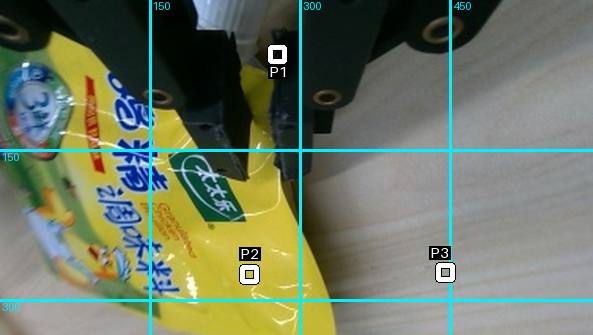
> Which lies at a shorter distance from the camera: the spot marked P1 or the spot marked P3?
the spot marked P1
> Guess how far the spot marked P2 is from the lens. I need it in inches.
5.2 in
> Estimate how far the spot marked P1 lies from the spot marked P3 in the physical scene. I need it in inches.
3.9 in
